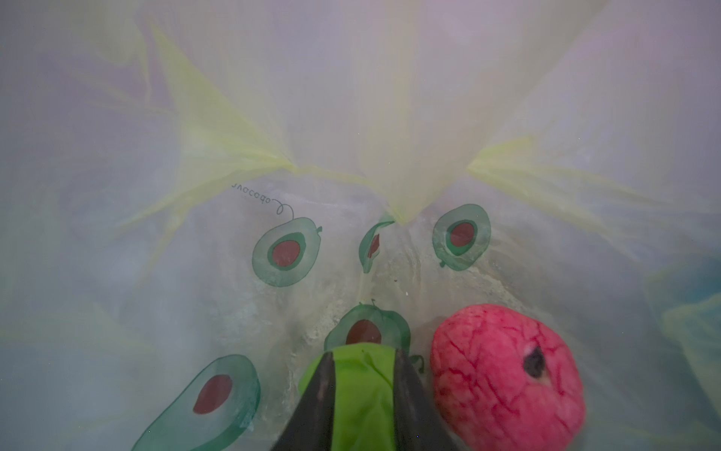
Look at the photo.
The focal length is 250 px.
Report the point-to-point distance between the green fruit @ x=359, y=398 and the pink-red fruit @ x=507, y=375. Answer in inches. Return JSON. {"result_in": 3.0}
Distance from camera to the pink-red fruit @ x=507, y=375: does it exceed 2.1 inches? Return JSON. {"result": true}
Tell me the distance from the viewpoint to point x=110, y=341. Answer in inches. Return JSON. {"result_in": 7.1}
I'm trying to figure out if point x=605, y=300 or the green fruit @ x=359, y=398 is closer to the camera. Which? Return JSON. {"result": "green fruit @ x=359, y=398"}
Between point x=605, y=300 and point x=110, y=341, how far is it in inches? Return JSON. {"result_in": 13.9}
